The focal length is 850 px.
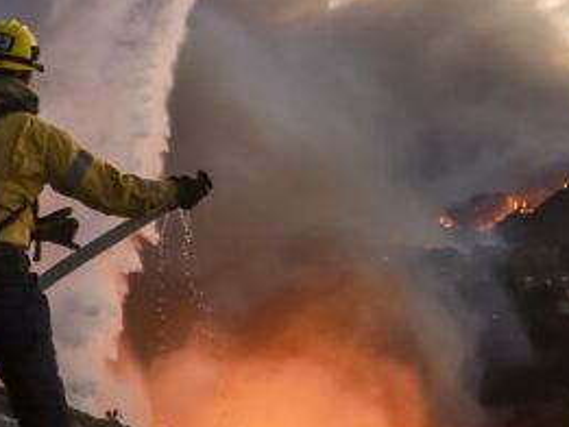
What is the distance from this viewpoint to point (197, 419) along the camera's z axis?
2448 inches

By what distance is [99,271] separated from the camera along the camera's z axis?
41985 millimetres

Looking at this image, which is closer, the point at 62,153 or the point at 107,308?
the point at 62,153

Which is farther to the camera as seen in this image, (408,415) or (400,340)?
(400,340)

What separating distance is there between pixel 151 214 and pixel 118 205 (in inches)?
8.2

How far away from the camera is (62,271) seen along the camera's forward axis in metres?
4.61

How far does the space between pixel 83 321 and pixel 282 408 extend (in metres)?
28.4

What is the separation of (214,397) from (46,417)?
6308 cm

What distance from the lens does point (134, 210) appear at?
4.12 meters

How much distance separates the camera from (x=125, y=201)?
405cm

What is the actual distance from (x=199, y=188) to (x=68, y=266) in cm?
95

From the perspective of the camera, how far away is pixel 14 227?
3.87 meters

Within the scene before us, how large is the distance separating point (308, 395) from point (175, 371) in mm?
10905

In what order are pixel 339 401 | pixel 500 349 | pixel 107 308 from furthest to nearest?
1. pixel 500 349
2. pixel 339 401
3. pixel 107 308

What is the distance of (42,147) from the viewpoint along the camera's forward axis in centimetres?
390

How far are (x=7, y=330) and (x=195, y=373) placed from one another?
67165mm

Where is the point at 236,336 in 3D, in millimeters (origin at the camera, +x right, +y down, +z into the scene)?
(-4729, 11473, 80229)

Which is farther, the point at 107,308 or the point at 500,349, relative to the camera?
the point at 500,349

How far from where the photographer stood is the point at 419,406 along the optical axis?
6681cm

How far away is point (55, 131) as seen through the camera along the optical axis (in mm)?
3931

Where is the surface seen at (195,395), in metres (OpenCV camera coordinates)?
(-7.07, 13.96, 65.75)

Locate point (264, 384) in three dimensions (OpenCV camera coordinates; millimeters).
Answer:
(-1788, 13530, 68545)

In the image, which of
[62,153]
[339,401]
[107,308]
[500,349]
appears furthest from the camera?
[500,349]
